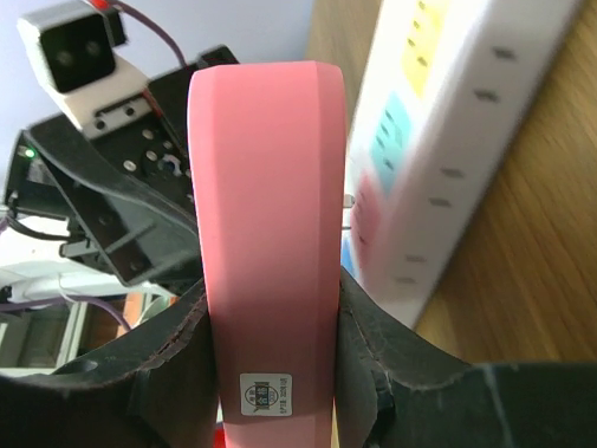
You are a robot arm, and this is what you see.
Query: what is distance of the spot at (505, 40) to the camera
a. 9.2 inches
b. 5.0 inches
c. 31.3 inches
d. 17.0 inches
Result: b
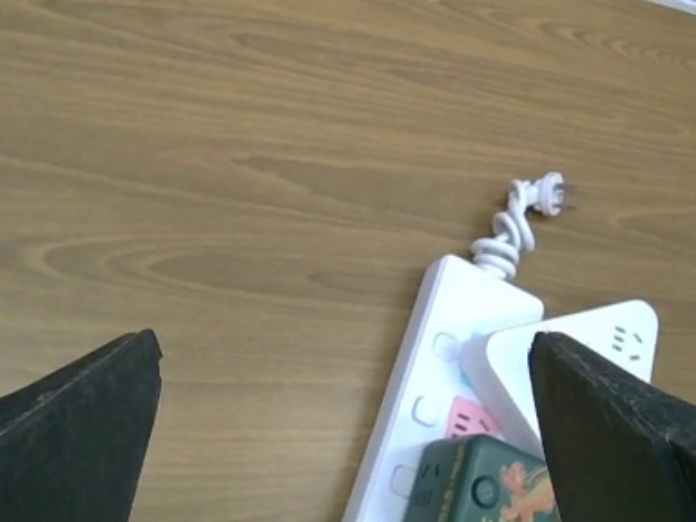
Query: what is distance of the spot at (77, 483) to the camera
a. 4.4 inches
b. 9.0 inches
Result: a
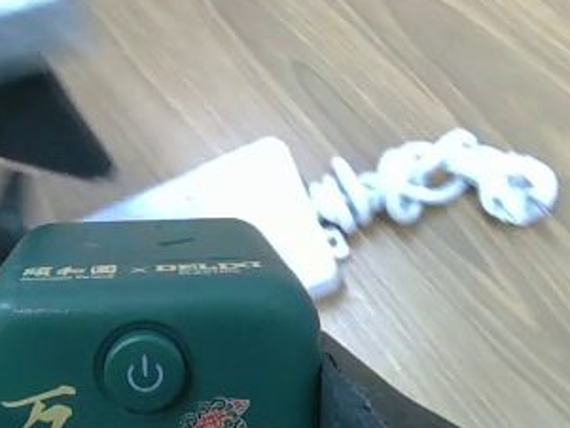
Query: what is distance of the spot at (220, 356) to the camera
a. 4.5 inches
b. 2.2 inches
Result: a
